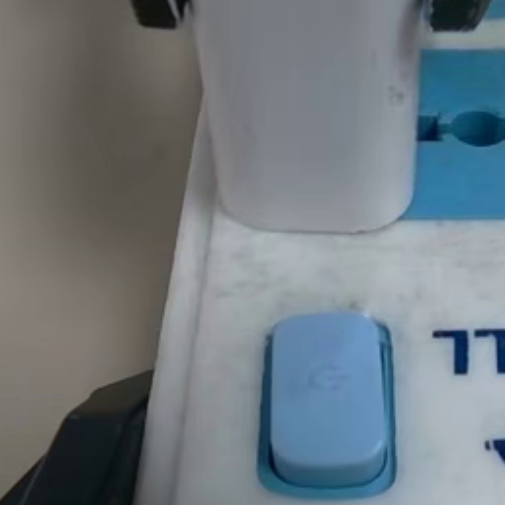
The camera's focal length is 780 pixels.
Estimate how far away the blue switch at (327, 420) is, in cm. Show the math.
True span ≈ 1.8 cm
Edges: (327, 314), (327, 498)
Span in pixels = 498 - 314 = 184 px
Distance = focal length × true span / span in pixels = 780 × 1.8 / 184 = 7.6 cm
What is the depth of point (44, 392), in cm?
10.9
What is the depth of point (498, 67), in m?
0.105
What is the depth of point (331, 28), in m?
0.068
